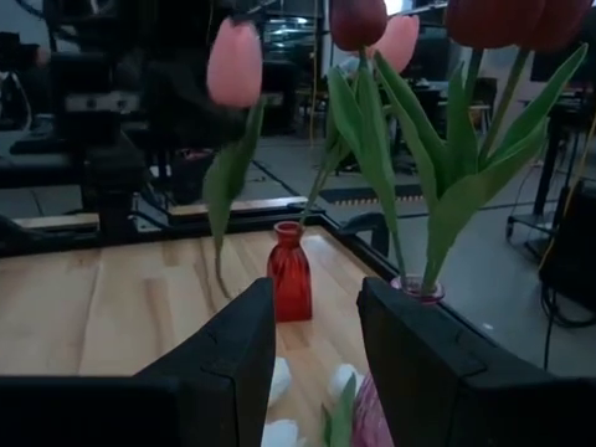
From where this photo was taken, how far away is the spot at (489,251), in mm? About 2678mm.
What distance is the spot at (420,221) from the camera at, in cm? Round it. About 318cm.
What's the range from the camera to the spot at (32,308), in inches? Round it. About 19in.
